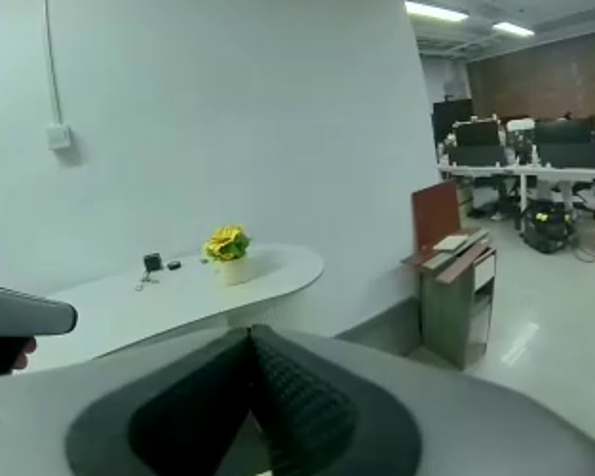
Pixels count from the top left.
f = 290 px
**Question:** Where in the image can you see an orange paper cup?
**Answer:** The camera can't see the orange paper cup from here.

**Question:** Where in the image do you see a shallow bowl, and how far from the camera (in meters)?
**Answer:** I'd need a view that shows the shallow bowl, and this one doesn't.

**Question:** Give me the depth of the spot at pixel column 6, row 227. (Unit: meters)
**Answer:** The spot at pixel column 6, row 227 appears at a camera distance of 0.78 m.

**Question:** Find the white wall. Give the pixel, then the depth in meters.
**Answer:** column 213, row 80, 1.03 m

